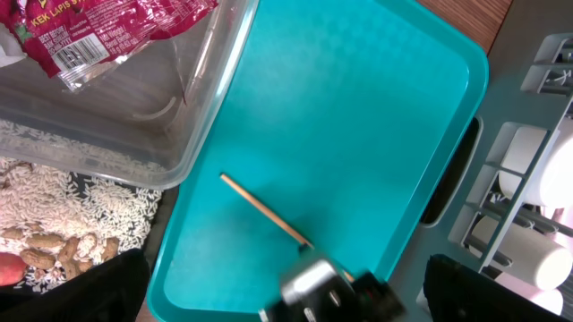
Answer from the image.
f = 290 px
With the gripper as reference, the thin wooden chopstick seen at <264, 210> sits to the left.
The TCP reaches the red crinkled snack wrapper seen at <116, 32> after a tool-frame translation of 0.122 m to the left, 0.065 m up and 0.156 m forward.
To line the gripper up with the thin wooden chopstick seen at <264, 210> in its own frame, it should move 0.025 m to the left and 0.118 m down.
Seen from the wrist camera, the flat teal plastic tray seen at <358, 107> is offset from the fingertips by 0.079 m to the right.
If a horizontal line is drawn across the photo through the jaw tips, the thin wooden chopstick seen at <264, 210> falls above it.
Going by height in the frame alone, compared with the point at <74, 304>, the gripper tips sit higher.
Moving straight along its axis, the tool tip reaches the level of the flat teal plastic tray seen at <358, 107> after 0.244 m.
